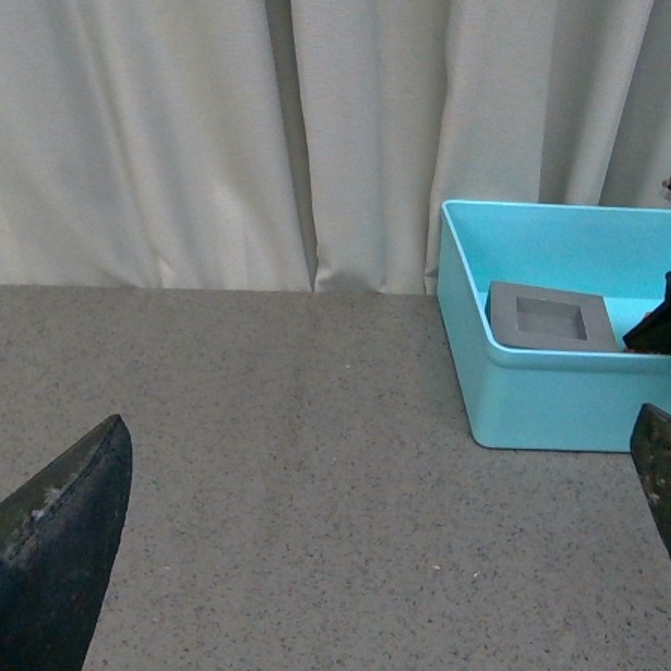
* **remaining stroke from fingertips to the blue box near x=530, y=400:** 258 millimeters
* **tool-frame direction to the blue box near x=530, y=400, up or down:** Down
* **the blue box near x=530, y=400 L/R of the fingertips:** Right
